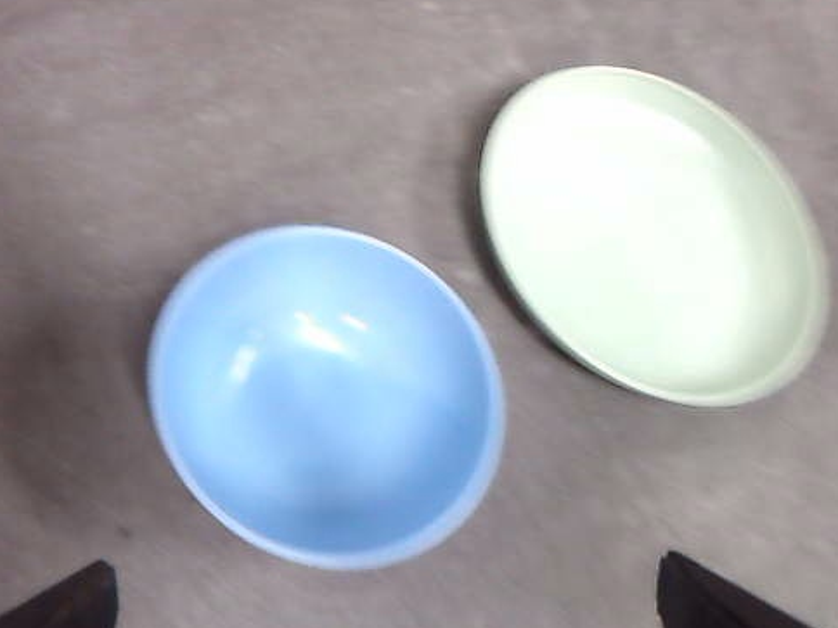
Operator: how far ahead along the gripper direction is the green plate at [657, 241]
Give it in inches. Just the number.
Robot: 13.3
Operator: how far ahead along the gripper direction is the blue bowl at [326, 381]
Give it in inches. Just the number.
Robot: 8.8
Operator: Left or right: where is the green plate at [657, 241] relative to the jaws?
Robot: right
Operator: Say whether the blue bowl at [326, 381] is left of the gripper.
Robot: yes
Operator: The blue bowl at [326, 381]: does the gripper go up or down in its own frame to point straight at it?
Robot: down
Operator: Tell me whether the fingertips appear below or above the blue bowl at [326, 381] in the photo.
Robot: below
